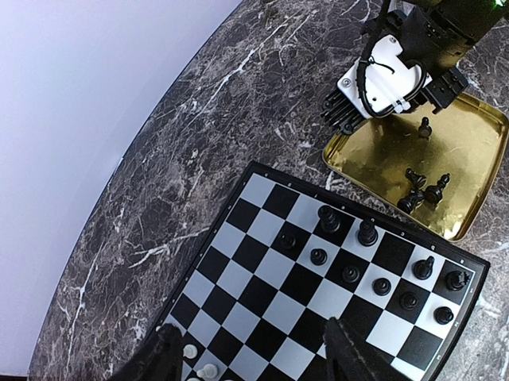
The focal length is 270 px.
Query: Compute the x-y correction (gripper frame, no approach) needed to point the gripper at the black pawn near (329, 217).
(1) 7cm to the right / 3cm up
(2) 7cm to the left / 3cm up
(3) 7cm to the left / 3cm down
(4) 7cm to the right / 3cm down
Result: (4) 7cm to the right / 3cm down
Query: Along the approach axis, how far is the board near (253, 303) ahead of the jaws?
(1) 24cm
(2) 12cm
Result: (2) 12cm
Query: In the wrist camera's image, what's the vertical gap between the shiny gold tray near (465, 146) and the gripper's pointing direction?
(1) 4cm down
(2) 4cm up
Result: (2) 4cm up
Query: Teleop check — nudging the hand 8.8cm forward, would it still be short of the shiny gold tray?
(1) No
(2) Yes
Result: (2) Yes
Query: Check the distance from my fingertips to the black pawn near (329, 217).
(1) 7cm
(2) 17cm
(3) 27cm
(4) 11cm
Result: (2) 17cm
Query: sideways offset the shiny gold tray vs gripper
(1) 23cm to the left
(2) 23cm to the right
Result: (2) 23cm to the right
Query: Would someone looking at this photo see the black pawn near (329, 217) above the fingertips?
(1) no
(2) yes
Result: (2) yes
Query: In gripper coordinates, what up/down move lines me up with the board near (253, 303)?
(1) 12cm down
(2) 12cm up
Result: (1) 12cm down
